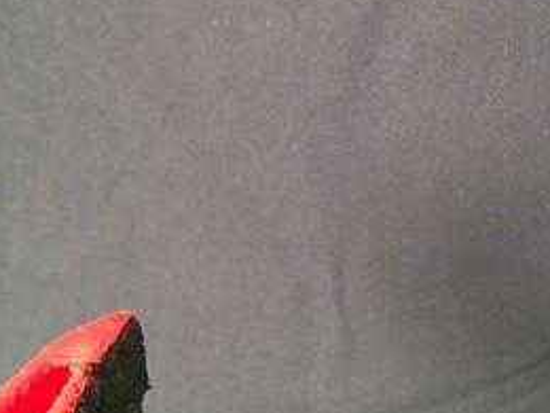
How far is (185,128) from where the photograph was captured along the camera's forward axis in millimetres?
192

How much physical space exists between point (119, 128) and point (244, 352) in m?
0.063

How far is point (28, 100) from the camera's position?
20.0 centimetres

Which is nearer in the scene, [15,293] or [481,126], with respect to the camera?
[481,126]

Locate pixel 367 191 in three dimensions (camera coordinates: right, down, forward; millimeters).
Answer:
(21, -3, 185)

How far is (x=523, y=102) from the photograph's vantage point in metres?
0.167

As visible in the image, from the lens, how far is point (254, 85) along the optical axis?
0.183 meters

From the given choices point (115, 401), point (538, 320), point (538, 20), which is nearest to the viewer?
point (115, 401)

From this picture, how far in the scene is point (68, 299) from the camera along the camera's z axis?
217mm

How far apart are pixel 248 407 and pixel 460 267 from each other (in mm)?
68

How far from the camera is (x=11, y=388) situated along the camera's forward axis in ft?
0.274

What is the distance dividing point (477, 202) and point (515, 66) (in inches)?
1.24

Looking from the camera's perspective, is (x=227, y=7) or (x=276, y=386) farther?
(x=276, y=386)

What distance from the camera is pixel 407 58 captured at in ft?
0.562

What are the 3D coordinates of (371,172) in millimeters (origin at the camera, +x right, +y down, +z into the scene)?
(22, -8, 183)

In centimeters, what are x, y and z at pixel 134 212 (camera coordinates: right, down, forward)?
(-3.3, 0.1, 20.3)

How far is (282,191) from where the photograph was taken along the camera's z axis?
19.1 centimetres

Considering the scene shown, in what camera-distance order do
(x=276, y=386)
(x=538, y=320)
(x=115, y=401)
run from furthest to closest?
(x=276, y=386)
(x=538, y=320)
(x=115, y=401)

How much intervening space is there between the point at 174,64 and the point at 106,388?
0.362 feet

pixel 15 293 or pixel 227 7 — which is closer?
pixel 227 7

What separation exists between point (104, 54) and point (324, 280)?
0.073 m

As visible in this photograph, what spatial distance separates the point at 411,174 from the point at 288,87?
1.31 inches

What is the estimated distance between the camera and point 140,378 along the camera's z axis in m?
0.098
